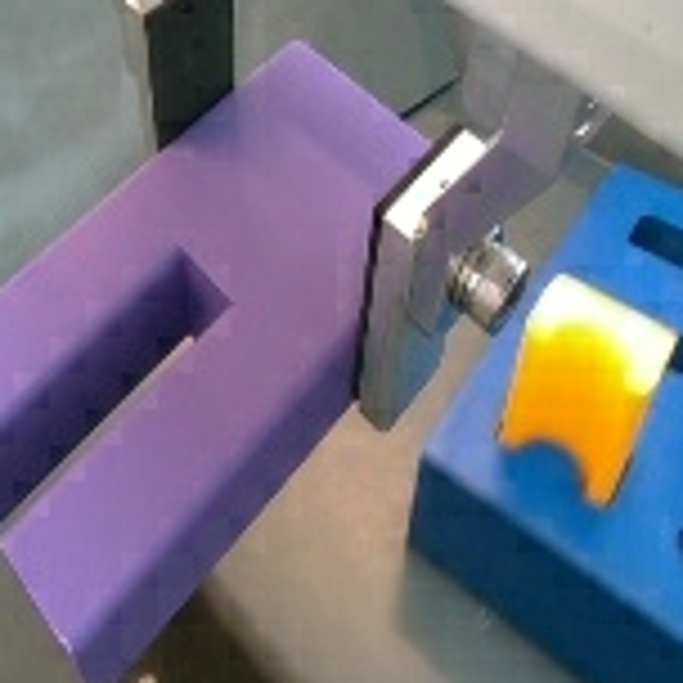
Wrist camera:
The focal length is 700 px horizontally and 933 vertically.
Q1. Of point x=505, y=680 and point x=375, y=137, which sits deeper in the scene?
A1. point x=505, y=680

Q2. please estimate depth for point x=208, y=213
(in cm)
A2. roughly 14 cm

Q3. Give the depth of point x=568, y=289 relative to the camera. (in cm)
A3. roughly 30 cm

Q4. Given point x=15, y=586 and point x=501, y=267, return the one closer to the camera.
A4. point x=501, y=267

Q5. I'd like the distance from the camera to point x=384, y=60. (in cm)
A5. roughly 57 cm

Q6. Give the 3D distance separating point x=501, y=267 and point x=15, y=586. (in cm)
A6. roughly 28 cm

